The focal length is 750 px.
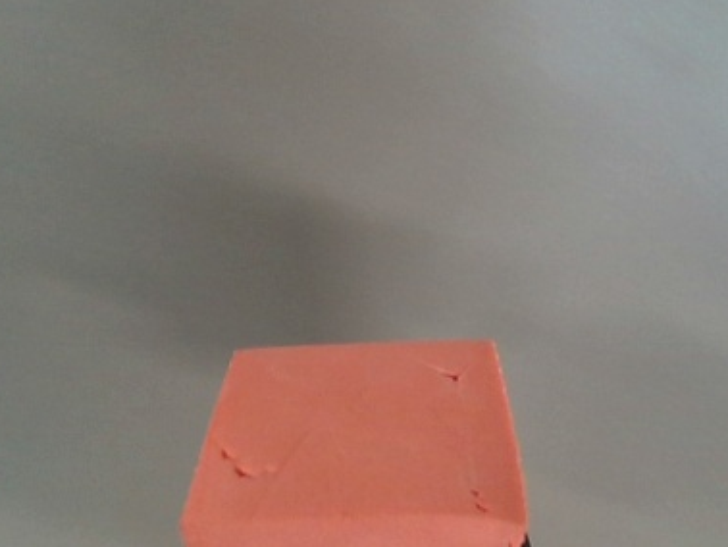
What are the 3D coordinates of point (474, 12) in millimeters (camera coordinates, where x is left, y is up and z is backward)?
(-38, 89, -252)

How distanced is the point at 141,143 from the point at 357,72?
0.280 feet

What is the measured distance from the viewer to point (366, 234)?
0.929 feet

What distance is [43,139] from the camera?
28.6cm

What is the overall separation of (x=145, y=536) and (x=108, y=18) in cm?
22.2

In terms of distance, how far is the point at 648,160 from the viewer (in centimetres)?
26.1

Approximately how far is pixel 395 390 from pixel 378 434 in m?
0.015

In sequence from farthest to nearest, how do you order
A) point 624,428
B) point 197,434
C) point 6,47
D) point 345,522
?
point 197,434, point 624,428, point 6,47, point 345,522

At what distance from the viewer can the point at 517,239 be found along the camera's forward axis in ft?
0.907

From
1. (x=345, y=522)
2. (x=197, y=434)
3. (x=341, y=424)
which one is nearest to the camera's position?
(x=345, y=522)

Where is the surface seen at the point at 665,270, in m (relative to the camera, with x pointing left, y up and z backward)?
(-0.113, 0.001, -0.273)

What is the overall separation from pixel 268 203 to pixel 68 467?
0.154 m

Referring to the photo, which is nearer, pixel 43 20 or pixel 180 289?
pixel 43 20

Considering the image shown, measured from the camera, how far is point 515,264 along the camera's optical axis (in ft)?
0.918

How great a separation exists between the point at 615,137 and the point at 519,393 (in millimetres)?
107

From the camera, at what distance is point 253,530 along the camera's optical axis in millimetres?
126

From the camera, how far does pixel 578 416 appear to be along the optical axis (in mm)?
298

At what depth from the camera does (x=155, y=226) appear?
0.292 m

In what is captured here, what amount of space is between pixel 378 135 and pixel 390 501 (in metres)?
0.168

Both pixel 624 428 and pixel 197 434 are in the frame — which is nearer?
pixel 624 428

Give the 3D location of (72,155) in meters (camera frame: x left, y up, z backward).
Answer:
(0.109, 0.044, -0.287)

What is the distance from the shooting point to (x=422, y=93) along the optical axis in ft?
0.863

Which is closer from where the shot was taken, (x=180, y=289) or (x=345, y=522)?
(x=345, y=522)
